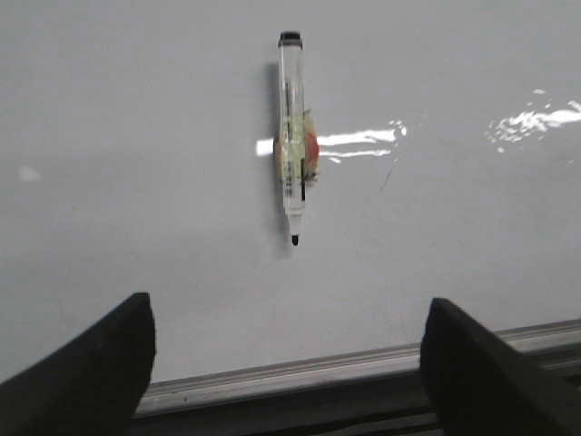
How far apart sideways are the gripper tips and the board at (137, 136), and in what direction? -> My estimate is 0.096 m to the left.
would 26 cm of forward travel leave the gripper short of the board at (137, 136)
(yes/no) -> no
